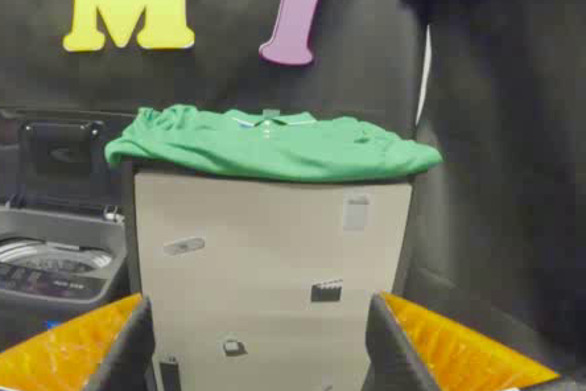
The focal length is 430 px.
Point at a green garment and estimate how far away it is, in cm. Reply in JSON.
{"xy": [267, 145], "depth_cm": 52.7}
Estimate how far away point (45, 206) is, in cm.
80.1
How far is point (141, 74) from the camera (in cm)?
108.8
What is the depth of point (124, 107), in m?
1.10
